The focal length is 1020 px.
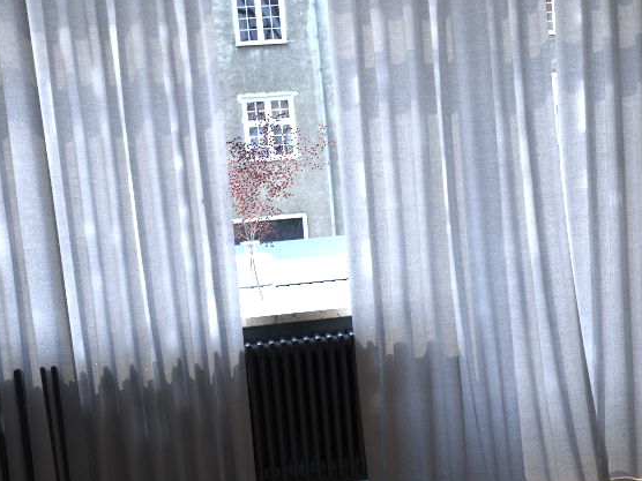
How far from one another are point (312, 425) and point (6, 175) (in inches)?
59.0

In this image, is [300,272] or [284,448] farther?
[300,272]

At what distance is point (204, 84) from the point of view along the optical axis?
3.84 metres

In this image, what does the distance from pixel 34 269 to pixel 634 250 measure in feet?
7.73

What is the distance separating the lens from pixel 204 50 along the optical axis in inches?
151

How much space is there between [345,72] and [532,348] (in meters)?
1.31

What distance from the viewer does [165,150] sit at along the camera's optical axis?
12.6 ft

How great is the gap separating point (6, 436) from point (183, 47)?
63.4 inches

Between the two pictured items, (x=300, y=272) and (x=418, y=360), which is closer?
(x=418, y=360)

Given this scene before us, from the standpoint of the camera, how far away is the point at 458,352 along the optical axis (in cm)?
408

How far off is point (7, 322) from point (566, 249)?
2.19 m

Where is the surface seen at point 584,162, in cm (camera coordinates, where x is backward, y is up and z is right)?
(-408, 31, 105)

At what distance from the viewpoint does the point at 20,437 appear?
3921mm

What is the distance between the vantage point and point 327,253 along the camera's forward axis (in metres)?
4.38

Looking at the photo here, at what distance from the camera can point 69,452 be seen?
3926 mm

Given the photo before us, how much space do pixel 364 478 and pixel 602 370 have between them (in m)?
1.09

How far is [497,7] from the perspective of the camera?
155 inches

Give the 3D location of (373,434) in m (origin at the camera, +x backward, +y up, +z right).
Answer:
(-4.08, -0.78, 0.21)

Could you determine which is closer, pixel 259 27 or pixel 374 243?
pixel 374 243

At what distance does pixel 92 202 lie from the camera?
3824mm

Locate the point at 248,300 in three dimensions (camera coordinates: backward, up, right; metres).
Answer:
(-4.12, -0.24, -0.29)
